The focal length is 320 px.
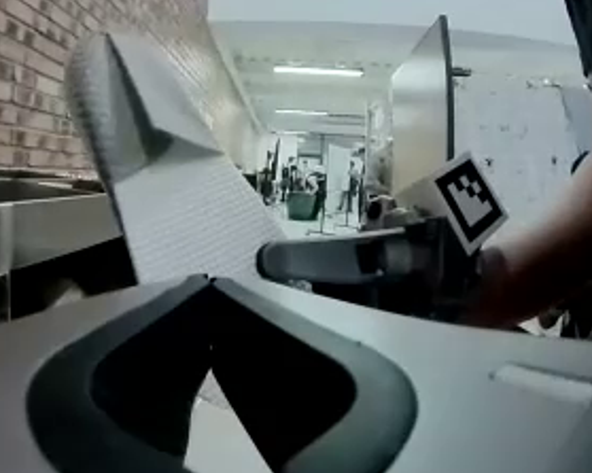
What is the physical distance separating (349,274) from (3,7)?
38.37 inches

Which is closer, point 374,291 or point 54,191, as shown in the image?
point 374,291

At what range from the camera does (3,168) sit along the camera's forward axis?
62.5 centimetres

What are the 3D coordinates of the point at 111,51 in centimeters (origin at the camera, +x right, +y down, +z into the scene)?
(-12.8, -12.6, 17.2)

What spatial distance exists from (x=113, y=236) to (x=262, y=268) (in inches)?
14.80

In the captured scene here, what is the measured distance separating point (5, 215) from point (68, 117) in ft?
2.82

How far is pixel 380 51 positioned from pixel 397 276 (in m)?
3.67

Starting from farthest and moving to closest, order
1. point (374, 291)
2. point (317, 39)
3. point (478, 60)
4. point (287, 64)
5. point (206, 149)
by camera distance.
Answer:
point (287, 64), point (478, 60), point (317, 39), point (374, 291), point (206, 149)

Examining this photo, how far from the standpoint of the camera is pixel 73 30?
743mm

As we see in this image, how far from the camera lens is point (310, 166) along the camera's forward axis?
226.28 inches

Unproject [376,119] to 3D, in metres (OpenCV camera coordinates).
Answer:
(0.913, -1.204, 3.370)

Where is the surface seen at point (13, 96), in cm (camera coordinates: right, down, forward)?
(-76.0, -33.5, 59.1)

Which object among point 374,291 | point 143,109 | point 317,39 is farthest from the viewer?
point 317,39

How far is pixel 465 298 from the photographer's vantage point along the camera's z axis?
0.770 feet

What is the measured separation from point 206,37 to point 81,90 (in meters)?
2.85

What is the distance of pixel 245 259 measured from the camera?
0.23 metres

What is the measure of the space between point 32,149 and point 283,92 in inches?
177.17

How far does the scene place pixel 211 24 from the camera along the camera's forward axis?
2.37 m

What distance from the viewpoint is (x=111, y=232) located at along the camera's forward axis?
0.48m

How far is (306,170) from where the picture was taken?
5.72 m

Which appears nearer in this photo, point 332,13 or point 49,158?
point 49,158

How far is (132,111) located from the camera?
182 millimetres

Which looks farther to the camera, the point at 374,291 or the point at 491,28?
the point at 491,28
